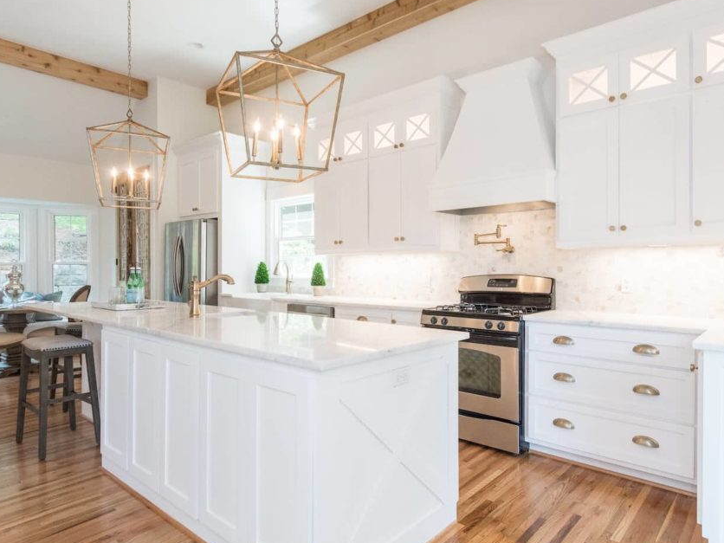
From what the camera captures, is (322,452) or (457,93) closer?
(322,452)

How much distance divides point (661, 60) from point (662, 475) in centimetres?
229

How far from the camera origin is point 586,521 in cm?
231

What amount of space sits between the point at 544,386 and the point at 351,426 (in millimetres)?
1741

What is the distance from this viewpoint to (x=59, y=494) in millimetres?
2591

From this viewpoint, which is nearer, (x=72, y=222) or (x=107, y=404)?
(x=107, y=404)

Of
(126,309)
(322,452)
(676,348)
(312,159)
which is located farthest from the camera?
(312,159)

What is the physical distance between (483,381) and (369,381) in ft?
5.38

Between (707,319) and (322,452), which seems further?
(707,319)

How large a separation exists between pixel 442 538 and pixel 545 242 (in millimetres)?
2164

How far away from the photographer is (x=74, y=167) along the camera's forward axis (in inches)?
259

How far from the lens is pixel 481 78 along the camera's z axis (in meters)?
3.46

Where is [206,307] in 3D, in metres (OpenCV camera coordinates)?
(-1.11, 0.26, 3.51)

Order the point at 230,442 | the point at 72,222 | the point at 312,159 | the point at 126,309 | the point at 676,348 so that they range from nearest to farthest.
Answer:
the point at 230,442
the point at 676,348
the point at 126,309
the point at 312,159
the point at 72,222

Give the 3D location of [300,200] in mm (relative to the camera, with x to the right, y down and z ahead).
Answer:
(-676, -777, 5349)

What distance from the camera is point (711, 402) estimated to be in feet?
6.29

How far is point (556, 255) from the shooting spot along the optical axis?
3472 millimetres

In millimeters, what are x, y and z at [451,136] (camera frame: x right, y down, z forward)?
(672, -1013, 3665)

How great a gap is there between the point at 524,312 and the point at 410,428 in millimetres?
1612

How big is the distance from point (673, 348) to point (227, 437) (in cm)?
226

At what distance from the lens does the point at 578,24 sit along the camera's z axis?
336cm

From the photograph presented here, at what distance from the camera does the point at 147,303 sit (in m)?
3.59

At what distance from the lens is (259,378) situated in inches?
71.5
